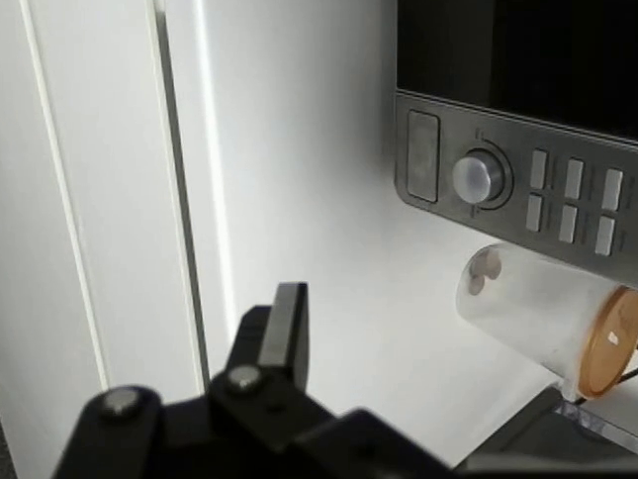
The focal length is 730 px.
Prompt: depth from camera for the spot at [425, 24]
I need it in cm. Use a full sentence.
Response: The camera sees the spot at [425, 24] at a depth of 42.2 cm.

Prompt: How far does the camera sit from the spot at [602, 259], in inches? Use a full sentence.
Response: The spot at [602, 259] has a depth from the camera of 14.9 in.

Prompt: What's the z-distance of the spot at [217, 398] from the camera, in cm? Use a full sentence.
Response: The depth of the spot at [217, 398] is 11.1 cm.

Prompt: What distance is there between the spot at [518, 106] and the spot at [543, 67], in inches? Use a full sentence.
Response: As the crow flies, the spot at [518, 106] to the spot at [543, 67] is 1.1 in.

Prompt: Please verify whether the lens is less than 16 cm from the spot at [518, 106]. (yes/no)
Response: no

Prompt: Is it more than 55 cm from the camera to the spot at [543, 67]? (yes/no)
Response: no

